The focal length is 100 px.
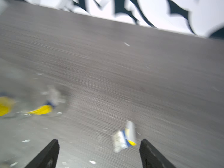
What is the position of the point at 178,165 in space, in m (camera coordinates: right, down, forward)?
(0.162, 0.186, 0.260)

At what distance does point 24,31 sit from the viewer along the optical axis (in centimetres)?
46.4

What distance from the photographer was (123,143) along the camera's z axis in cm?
27.5

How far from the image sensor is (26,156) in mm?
260

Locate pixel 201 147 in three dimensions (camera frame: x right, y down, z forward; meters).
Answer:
(0.223, 0.150, 0.275)

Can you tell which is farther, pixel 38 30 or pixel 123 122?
pixel 38 30

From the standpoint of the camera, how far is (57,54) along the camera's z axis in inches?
15.81

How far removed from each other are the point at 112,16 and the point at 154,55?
0.261m

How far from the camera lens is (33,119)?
29.9 cm

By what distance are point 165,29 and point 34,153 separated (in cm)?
62.9

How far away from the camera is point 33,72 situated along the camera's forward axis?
0.369m

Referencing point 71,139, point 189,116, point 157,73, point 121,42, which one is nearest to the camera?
point 71,139

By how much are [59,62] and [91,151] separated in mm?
320

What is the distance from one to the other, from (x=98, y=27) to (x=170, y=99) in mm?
395

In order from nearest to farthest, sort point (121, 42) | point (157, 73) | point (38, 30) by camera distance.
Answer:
1. point (157, 73)
2. point (121, 42)
3. point (38, 30)

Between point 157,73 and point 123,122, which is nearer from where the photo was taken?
point 123,122

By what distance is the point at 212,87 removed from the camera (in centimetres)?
33.7

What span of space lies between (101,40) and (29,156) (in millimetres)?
447

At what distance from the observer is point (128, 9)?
1.415 feet

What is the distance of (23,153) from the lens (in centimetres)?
26.3

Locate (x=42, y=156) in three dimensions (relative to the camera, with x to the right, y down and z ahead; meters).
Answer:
(-0.049, 0.048, 0.065)

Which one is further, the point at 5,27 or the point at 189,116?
the point at 5,27

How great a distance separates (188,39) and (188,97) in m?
0.220
